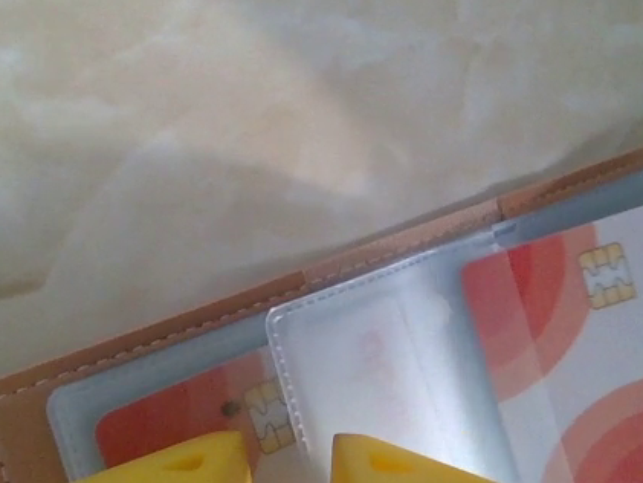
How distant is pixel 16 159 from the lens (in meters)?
0.09

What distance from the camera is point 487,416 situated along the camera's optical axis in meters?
0.11

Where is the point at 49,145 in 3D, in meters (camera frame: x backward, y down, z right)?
(-0.092, -0.015, -0.043)

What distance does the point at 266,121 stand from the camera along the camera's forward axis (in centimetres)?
10.6

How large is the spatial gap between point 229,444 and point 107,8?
2.79 inches

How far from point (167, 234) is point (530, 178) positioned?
3.03 inches

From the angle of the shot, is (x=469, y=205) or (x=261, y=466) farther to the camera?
(x=469, y=205)

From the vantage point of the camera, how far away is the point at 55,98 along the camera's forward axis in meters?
0.09

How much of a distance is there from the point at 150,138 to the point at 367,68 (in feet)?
0.14

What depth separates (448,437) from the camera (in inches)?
4.40

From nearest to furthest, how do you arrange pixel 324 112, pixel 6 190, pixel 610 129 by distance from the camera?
pixel 6 190 < pixel 324 112 < pixel 610 129

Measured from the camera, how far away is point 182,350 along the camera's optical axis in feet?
0.33

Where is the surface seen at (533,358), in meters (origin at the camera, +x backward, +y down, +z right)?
(-0.116, 0.022, 0.040)

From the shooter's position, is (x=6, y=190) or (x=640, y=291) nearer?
(x=6, y=190)

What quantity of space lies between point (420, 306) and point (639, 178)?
64 millimetres

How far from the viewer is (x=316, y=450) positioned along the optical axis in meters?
0.10

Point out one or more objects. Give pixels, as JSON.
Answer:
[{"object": "clear sleeve", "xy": [413, 361]}]

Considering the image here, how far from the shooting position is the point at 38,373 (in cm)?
9.1
